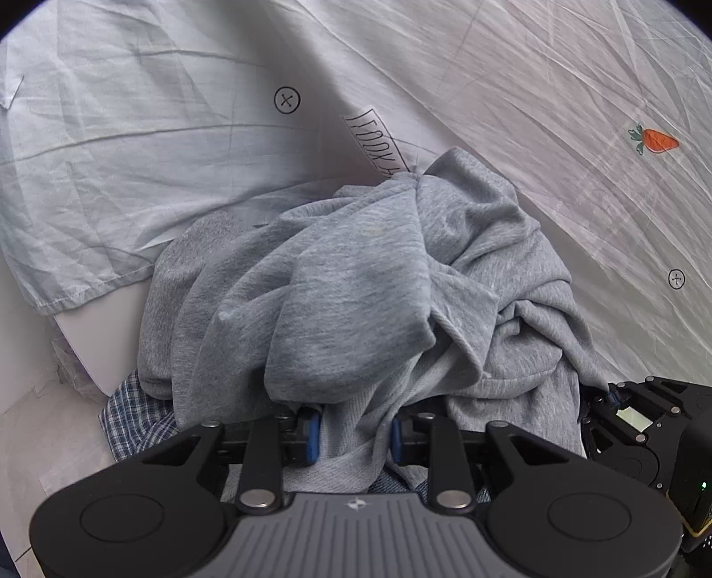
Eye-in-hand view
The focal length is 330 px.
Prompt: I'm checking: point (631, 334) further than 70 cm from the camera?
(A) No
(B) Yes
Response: A

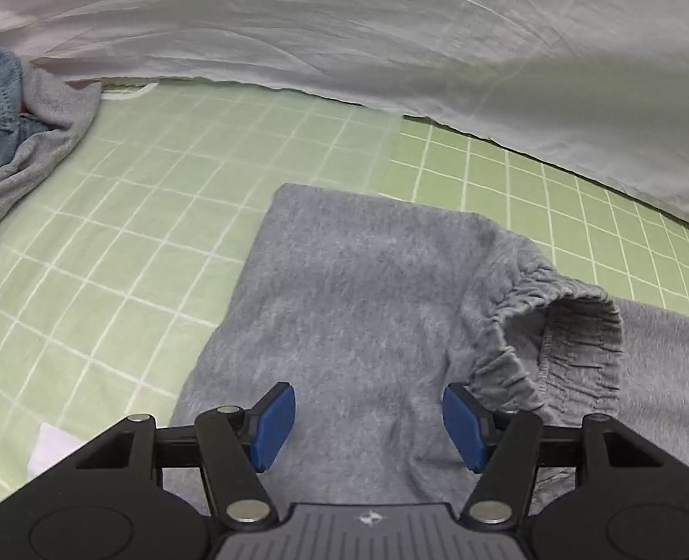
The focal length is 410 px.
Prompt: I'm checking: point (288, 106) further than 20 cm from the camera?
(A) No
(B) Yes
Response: B

